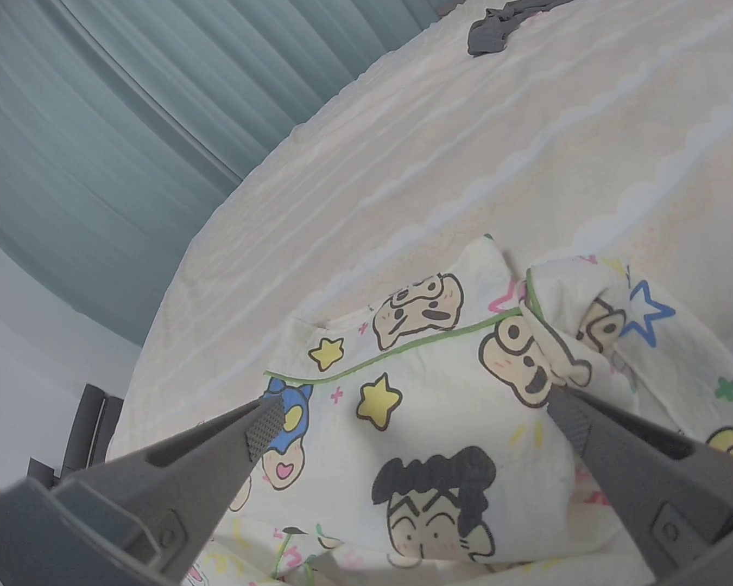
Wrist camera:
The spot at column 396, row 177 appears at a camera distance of 24 cm.
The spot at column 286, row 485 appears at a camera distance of 12 cm.
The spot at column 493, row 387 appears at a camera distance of 10 cm.
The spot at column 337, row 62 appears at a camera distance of 106 cm.
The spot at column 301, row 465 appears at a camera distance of 12 cm.
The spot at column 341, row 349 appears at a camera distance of 16 cm.
